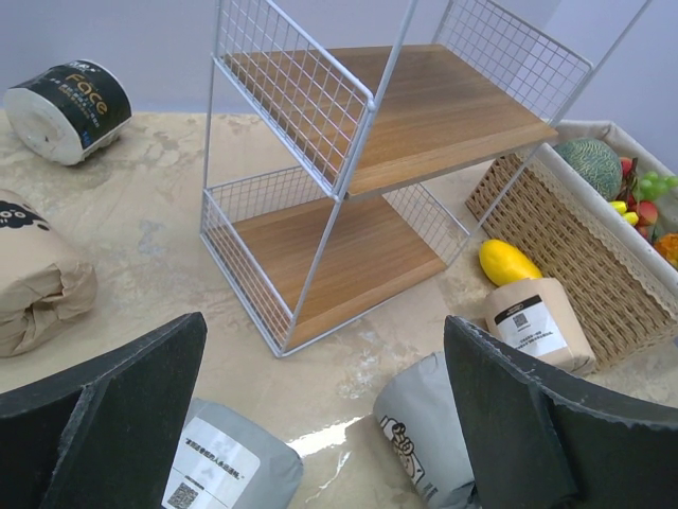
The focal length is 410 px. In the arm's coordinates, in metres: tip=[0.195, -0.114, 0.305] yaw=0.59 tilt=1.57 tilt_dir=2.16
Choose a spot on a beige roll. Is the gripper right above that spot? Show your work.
Beige roll: at (48, 283)
Spot straight below the gripper: (253, 472)
Error right in the image ≈ -0.190 m
Error up in the image ≈ 0.135 m
Image right, in the arm's axes = (cos(yaw), sin(yaw)) = (cos(0.59), sin(0.59)) = (0.831, 0.556)
Image up, in the arm's axes = (-sin(yaw), cos(yaw)) = (-0.556, 0.831)
Move = error right × image right + error up × image up = -0.190 × (0.831, 0.556) + 0.135 × (-0.556, 0.831) = (-0.233, 0.007) m
Target = tip + move = (0.195, -0.114) + (-0.233, 0.007) = (-0.038, -0.107) m
Distance to move = √((-0.233)² + 0.007²) = 0.233 m
Lined up (within 0.02 m)? 0.233 ≥ 0.02, so no
